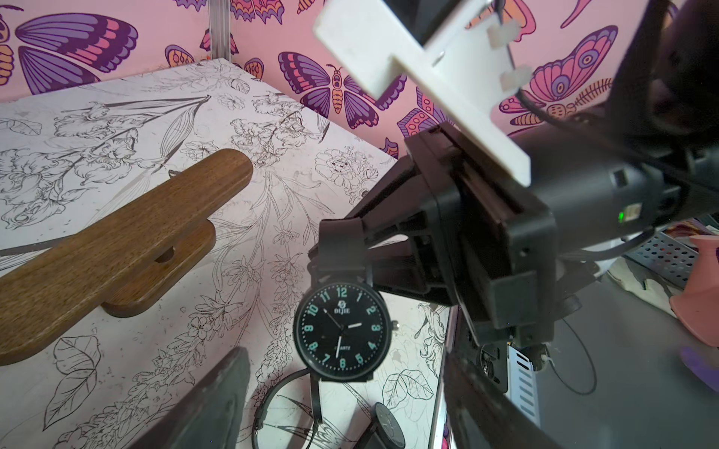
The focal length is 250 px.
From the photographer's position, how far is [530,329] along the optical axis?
0.10 metres

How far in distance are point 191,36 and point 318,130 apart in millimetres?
377

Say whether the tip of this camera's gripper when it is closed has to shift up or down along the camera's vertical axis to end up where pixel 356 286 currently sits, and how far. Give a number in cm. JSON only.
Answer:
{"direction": "up", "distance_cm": 2.5}

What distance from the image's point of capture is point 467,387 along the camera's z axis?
76 mm

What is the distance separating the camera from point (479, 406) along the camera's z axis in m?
0.07

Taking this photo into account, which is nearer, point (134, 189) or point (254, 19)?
point (134, 189)

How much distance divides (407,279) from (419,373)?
22.3cm

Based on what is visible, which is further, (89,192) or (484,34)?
(89,192)

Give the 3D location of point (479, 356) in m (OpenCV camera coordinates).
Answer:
(0.174, 0.168, 0.332)

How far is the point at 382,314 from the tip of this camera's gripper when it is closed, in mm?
22

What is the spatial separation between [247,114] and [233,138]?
89 mm

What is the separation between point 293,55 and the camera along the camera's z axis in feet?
2.02

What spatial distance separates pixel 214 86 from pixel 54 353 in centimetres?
52.1

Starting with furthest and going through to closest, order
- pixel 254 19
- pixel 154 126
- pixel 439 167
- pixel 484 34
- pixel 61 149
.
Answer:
pixel 254 19, pixel 154 126, pixel 61 149, pixel 439 167, pixel 484 34

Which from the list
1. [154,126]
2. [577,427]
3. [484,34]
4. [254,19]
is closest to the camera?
[484,34]

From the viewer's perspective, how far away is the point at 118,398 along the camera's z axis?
215mm

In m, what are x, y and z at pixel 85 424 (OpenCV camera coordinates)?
(-0.208, 0.153, 0.200)

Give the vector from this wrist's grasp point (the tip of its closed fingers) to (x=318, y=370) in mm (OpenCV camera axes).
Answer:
(-12, 9, 11)

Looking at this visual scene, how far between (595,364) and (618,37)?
0.46m

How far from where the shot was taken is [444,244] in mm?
109

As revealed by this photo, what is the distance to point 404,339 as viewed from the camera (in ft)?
1.07

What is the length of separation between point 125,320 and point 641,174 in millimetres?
381

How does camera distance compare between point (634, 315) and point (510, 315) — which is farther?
point (634, 315)

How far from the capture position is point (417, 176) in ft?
0.40

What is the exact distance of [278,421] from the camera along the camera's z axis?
0.24 m

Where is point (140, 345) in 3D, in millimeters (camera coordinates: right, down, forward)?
(-198, 113, 241)

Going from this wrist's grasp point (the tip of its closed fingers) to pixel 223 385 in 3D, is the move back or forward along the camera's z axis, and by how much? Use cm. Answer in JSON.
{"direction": "back", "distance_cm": 1.9}
